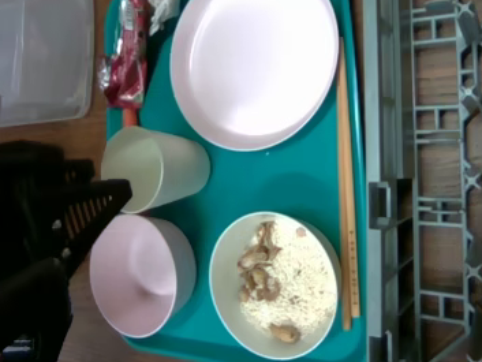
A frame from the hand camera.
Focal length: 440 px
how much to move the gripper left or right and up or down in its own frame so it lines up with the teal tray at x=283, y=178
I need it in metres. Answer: Right: 0.004 m and down: 0.153 m
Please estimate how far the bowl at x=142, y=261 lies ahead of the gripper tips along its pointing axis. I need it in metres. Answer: 0.314 m
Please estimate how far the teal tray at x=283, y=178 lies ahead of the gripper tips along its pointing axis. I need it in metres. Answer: 0.291 m
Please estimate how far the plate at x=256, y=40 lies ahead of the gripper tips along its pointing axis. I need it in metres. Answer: 0.366 m
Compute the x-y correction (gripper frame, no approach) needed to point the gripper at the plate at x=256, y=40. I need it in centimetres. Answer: Left: 2.4 cm and down: 3.9 cm
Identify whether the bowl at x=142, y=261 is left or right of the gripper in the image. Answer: Left
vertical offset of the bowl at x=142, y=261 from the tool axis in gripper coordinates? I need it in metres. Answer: Down: 0.277 m
